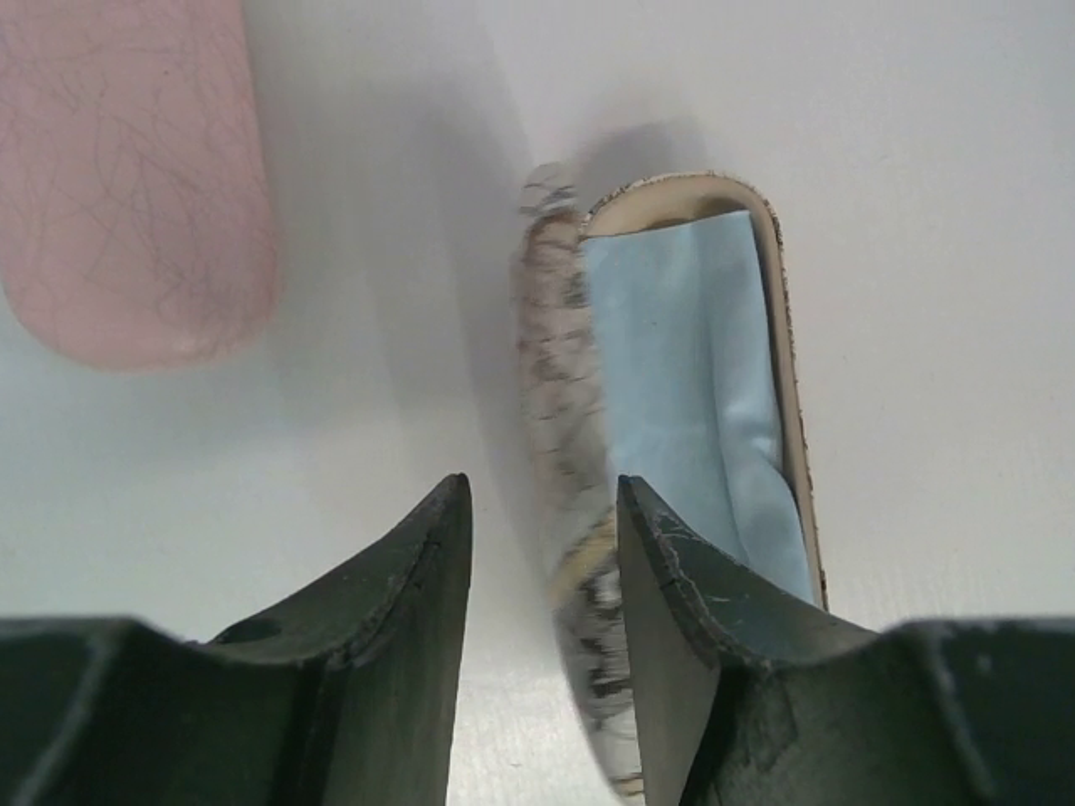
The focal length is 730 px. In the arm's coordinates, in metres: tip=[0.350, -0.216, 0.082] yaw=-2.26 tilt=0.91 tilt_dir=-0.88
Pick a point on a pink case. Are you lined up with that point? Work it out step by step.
Pink case: at (110, 104)
Spot straight below the gripper: (488, 467)
Error right in the picture: about -0.093 m
Error up in the picture: about 0.086 m
Picture right, in the arm's axes = (cos(yaw), sin(yaw)) = (cos(-2.26), sin(-2.26)) = (-0.636, -0.772)
Picture up, in the arm's axes = (-sin(yaw), cos(yaw)) = (0.772, -0.636)
Move = error right * picture right + error up * picture up = -0.093 * (-0.636, -0.772) + 0.086 * (0.772, -0.636) = (0.126, 0.017) m
Goal = tip + move = (0.350, -0.216) + (0.126, 0.017) = (0.476, -0.199) m
Distance to move = sqrt(0.126^2 + 0.017^2) = 0.127 m
Lined up (within 0.02 m)? 0.127 >= 0.02, so no
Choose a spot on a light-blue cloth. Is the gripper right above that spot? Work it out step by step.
Light-blue cloth: at (674, 277)
Spot straight below the gripper: (488, 467)
Error right in the picture: about 0.050 m
Error up in the picture: about 0.056 m
Picture right, in the arm's axes = (cos(yaw), sin(yaw)) = (cos(-2.26), sin(-2.26)) = (-0.636, -0.772)
Picture up, in the arm's axes = (-sin(yaw), cos(yaw)) = (0.772, -0.636)
Move = error right * picture right + error up * picture up = 0.050 * (-0.636, -0.772) + 0.056 * (0.772, -0.636) = (0.011, -0.074) m
Goal = tip + move = (0.350, -0.216) + (0.011, -0.074) = (0.361, -0.290) m
Distance to move = sqrt(0.011^2 + (-0.074)^2) = 0.075 m
Lined up (within 0.02 m)? 0.075 >= 0.02, so no
